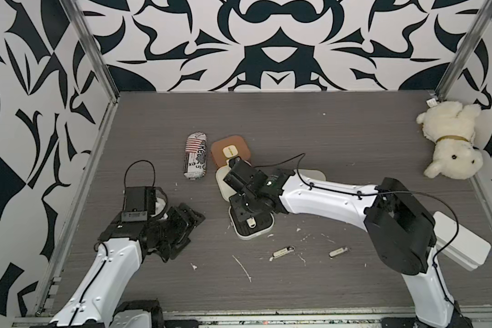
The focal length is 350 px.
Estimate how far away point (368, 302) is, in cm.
81.0
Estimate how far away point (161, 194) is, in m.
0.74
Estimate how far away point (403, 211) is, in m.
0.57
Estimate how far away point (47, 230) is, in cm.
91.3
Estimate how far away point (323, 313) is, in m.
0.81
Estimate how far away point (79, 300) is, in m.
0.46
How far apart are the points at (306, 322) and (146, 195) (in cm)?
46.2
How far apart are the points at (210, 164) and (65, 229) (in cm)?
43.6
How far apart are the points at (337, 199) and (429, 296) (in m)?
0.24
